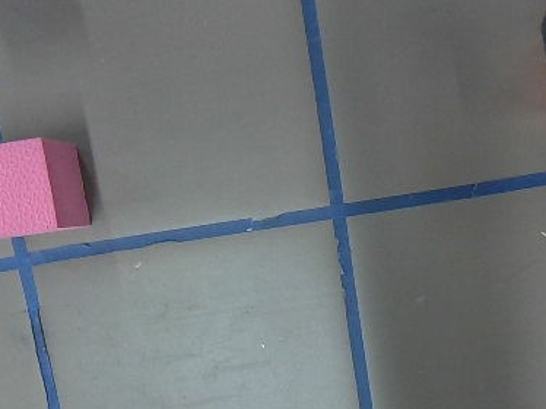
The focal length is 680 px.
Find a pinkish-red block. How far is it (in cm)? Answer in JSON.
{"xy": [24, 184], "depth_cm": 44.7}
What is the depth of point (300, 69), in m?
0.48
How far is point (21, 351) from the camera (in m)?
0.53
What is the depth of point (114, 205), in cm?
50.6
